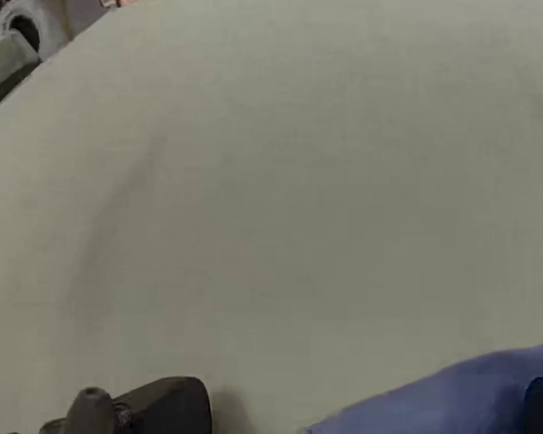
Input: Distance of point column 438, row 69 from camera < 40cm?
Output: yes
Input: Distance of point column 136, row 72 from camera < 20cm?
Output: no
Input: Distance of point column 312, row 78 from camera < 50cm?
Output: yes
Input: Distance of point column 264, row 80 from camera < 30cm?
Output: yes
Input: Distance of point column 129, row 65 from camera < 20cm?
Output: no
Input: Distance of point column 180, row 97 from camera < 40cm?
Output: yes
